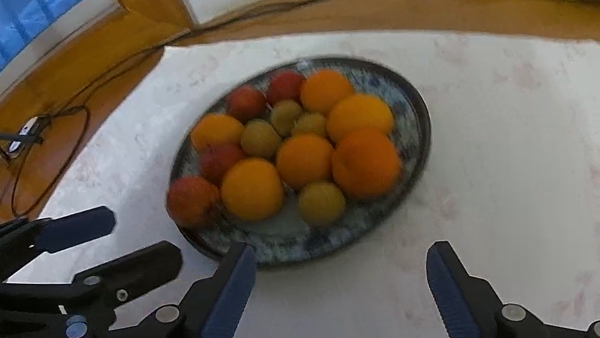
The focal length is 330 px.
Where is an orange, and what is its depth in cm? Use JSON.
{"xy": [367, 167], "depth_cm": 16.0}
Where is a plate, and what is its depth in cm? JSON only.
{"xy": [280, 241], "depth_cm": 17.5}
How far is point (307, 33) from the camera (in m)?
0.357
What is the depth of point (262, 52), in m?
0.343
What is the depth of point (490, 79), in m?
0.232
